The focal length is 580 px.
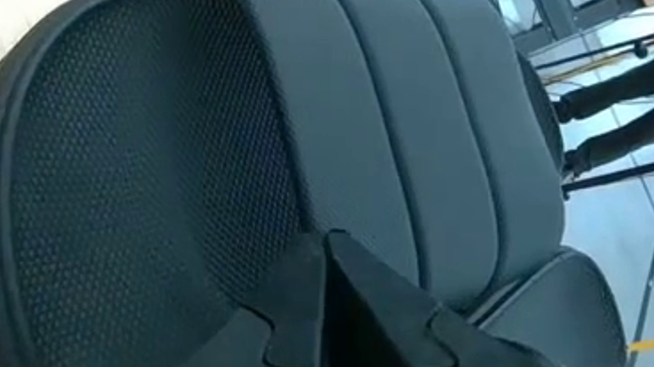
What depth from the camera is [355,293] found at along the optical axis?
8.0 centimetres

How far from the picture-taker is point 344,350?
8.5 cm

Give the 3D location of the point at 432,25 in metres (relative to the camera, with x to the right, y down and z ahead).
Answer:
(0.028, -0.042, 0.156)

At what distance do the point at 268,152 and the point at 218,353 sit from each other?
0.208ft

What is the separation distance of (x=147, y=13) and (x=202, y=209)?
0.043m

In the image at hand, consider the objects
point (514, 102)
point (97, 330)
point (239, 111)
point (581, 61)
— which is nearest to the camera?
point (97, 330)

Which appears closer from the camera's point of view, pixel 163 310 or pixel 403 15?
pixel 163 310

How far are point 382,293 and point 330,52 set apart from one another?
0.068 m

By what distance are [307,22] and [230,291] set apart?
61mm

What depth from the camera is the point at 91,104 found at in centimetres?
10.6

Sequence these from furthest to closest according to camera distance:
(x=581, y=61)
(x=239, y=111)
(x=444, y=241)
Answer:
1. (x=581, y=61)
2. (x=444, y=241)
3. (x=239, y=111)

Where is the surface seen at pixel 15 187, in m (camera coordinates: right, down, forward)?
(-0.053, 0.001, 0.093)

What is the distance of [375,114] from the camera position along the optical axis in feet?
0.448

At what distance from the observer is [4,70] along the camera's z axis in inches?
3.92

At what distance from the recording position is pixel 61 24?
0.105 meters

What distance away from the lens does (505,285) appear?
0.168 metres

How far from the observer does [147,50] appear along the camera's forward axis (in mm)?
116

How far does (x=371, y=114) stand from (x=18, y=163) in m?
0.077

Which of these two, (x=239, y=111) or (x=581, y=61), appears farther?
(x=581, y=61)

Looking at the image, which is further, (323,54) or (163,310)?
(323,54)

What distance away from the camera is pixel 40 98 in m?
0.099

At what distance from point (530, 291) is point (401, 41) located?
0.265 feet

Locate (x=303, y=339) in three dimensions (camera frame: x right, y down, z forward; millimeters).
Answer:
(-3, 18, 66)
